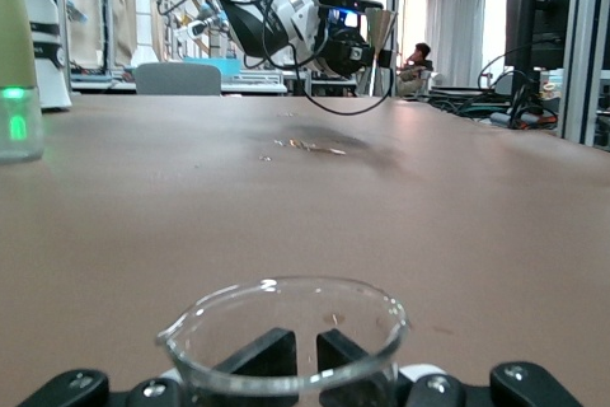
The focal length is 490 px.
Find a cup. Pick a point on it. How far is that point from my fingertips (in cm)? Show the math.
Where the fingertips would meet: pixel (309, 339), depth ≈ 16.4 cm
Cup: pixel (284, 361), depth ≈ 13.6 cm
Ahead = object depth − fingertip depth = 13.6 − 16.4 = -2.8 cm
Right of the fingertips ≈ -0.5 cm
Down from the fingertips ≈ -0.4 cm
Straight-line distance = √(ahead² + right² + down²) = √((-2.8)² + (-0.5)² + (-0.4)²) = 2.9 cm
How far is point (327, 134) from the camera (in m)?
0.87
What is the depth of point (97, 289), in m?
0.26
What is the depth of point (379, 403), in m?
0.11
